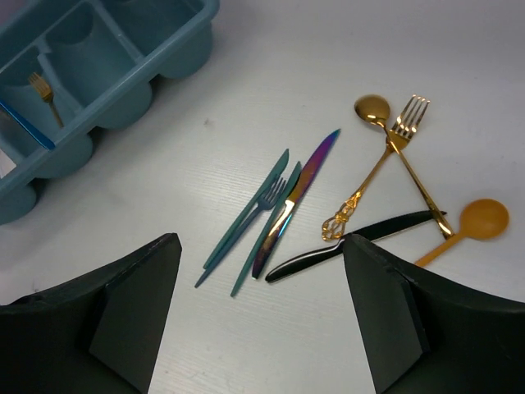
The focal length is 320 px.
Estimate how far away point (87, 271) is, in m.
0.458
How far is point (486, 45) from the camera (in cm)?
39.7
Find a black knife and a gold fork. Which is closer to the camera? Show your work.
Black knife: at (387, 227), depth ≈ 36.4 cm
Gold fork: at (41, 85), depth ≈ 58.0 cm
Comparison: 36.4 < 58.0
Closer: black knife
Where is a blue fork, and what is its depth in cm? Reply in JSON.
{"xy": [267, 201], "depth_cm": 41.4}
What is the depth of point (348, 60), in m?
0.444
